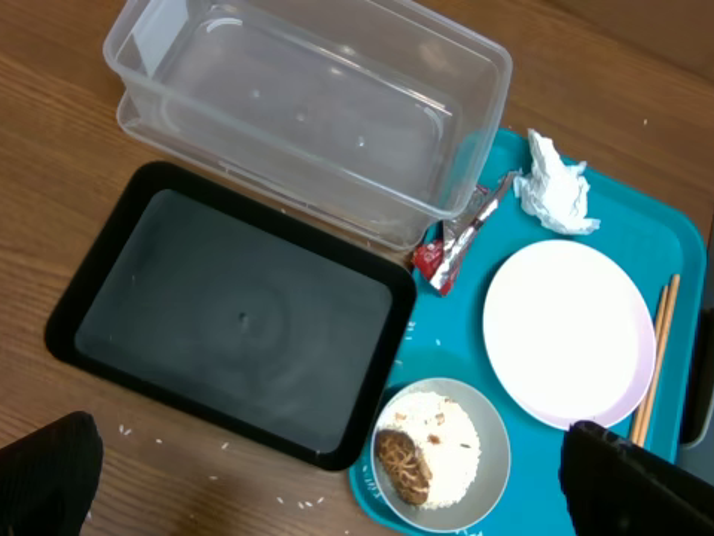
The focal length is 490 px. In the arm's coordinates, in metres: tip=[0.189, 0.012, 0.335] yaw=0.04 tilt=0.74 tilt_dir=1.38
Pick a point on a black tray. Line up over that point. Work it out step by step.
Black tray: at (228, 310)
Where the gripper would land: (252, 407)
Gap right in the picture ≈ -0.026 m
Gap up in the picture ≈ 0.083 m
Picture right, in the arm's axes = (cos(yaw), sin(yaw)) = (cos(0.04), sin(0.04)) = (0.999, 0.040)
Picture up, in the arm's axes = (-sin(yaw), cos(yaw)) = (-0.040, 0.999)
Move = gap right × picture right + gap up × picture up = -0.026 × (0.999, 0.040) + 0.083 × (-0.040, 0.999) = (-0.029, 0.082) m
Target = tip + move = (0.189, 0.012) + (-0.029, 0.082) = (0.160, 0.094) m
Distance to move = √((-0.029)² + 0.082²) = 0.087 m
Lined up before the move (within 0.02 m)? 0.087 ≥ 0.02, so no
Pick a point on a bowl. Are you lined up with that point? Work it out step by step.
Bowl: at (491, 486)
Where the gripper would land: (252, 407)
Gap right in the picture ≈ 0.205 m
Gap up in the picture ≈ -0.065 m
Picture right, in the arm's axes = (cos(yaw), sin(yaw)) = (cos(0.04), sin(0.04)) = (0.999, 0.040)
Picture up, in the arm's axes = (-sin(yaw), cos(yaw)) = (-0.040, 0.999)
Move = gap right × picture right + gap up × picture up = 0.205 × (0.999, 0.040) + (-0.065) × (-0.040, 0.999) = (0.207, -0.057) m
Target = tip + move = (0.189, 0.012) + (0.207, -0.057) = (0.396, -0.045) m
Distance to move = √(0.207² + (-0.057)²) = 0.215 m
Lined up (within 0.02 m)? 0.215 ≥ 0.02, so no
